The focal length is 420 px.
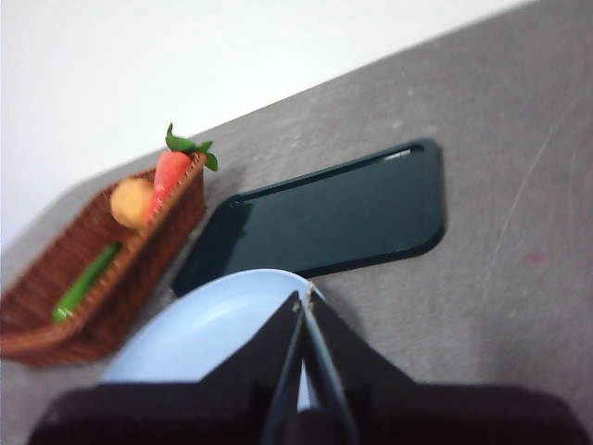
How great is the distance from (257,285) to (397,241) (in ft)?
0.384

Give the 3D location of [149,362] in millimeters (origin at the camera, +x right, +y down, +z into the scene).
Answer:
(-124, 114, 338)

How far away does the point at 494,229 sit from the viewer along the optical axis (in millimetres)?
292

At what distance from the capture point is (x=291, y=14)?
682 millimetres

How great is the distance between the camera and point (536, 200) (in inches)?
11.56

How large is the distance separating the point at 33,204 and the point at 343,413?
1.145m

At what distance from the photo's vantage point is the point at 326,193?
429 mm

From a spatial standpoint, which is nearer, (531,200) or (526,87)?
(531,200)

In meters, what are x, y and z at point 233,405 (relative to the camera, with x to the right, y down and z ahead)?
(-0.009, 0.024, 0.054)

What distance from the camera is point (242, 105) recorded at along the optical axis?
801 mm

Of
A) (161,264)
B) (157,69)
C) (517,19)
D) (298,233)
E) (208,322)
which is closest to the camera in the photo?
(208,322)

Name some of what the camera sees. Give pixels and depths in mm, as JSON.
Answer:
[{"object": "plate", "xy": [199, 337], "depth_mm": 348}]

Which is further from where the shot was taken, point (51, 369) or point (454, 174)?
point (51, 369)

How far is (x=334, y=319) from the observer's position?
108 millimetres

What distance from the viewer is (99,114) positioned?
86.8 centimetres

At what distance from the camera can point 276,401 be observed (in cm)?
8.1

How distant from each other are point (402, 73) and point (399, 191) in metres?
0.299

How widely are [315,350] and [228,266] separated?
31.5 centimetres
